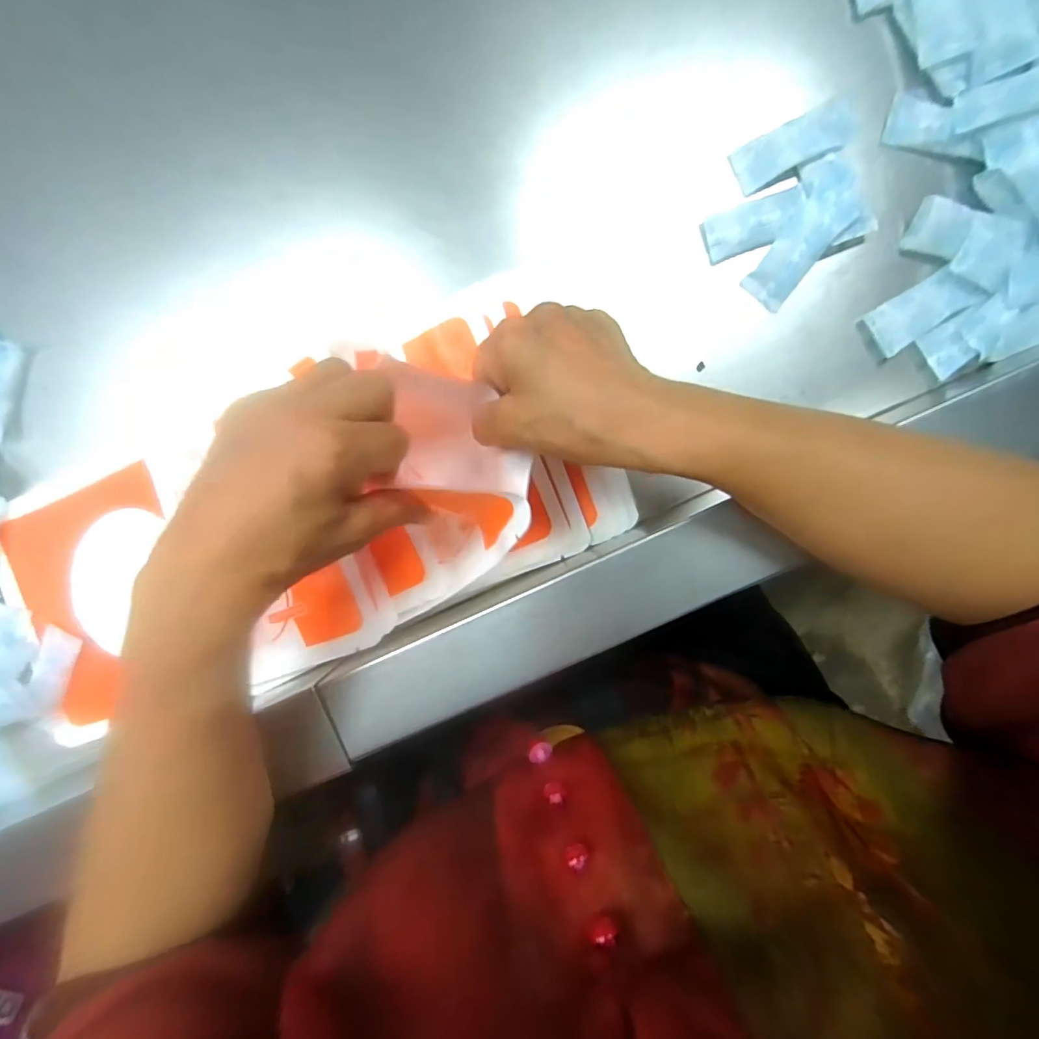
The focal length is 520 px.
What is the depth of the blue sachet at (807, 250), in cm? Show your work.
Opposite edges: (852, 190), (755, 299)
Actual size ≈ 8.6 cm
Apparent size = √((852 - 755)² + (299 - 190)²) = 146 px
Depth = focal length · actual size / apparent size = 520 · 8.6 / 146 = 30.6 cm
